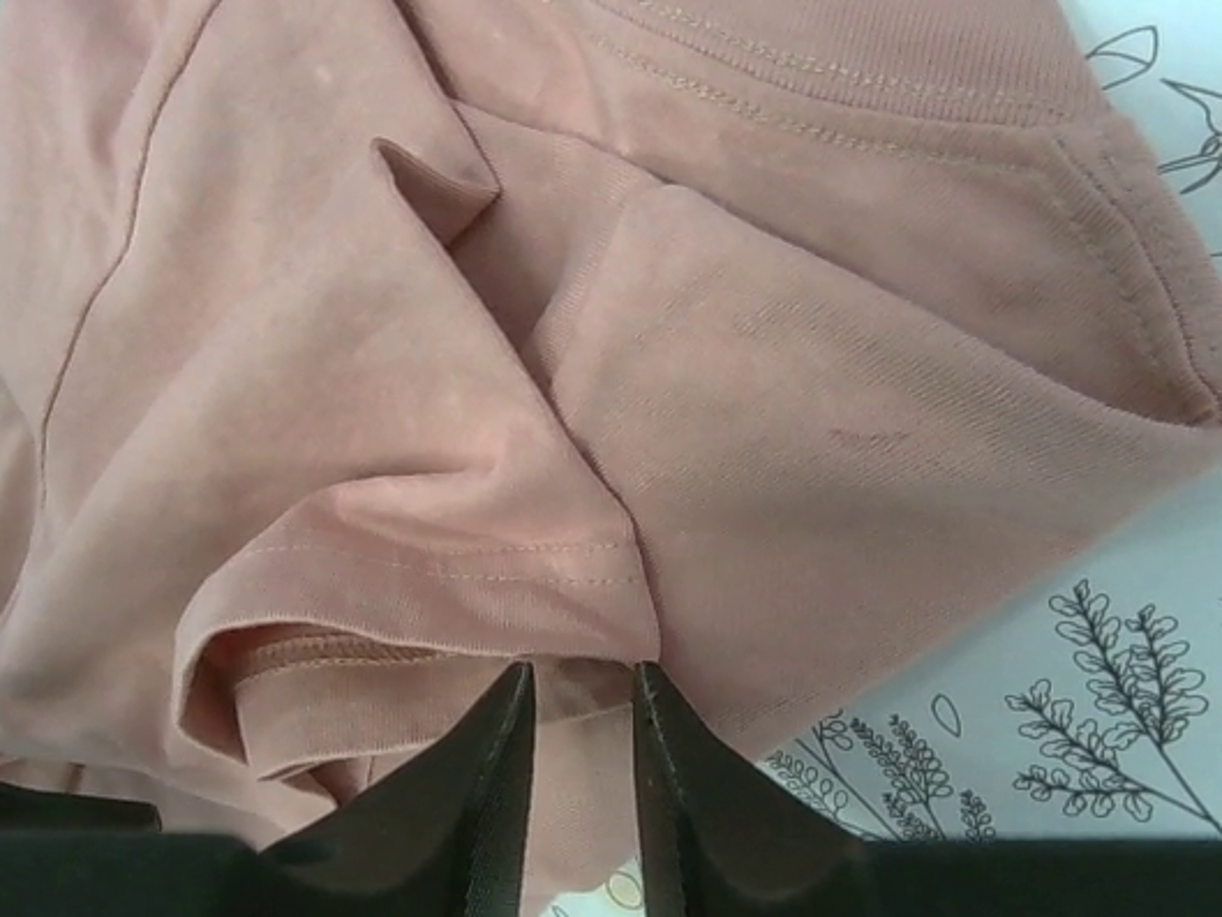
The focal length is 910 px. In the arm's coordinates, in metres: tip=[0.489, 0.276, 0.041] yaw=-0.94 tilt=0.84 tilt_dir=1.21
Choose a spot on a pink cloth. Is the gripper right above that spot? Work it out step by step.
Pink cloth: pixel (416, 345)
Where the gripper would land: (604, 669)
Gap right in the picture ≈ -0.028 m
Gap up in the picture ≈ 0.055 m
Picture right, in the arm's axes = (cos(yaw), sin(yaw)) = (cos(-0.94), sin(-0.94)) = (0.590, -0.808)
Picture up, in the arm's axes = (-sin(yaw), cos(yaw)) = (0.808, 0.590)
Move = gap right × picture right + gap up × picture up = -0.028 × (0.590, -0.808) + 0.055 × (0.808, 0.590) = (0.028, 0.055) m
Target = tip + move = (0.489, 0.276) + (0.028, 0.055) = (0.517, 0.331) m
Length of the move = √(0.028² + 0.055²) = 0.062 m
Lined up (within 0.02 m)? 0.062 ≥ 0.02, so no
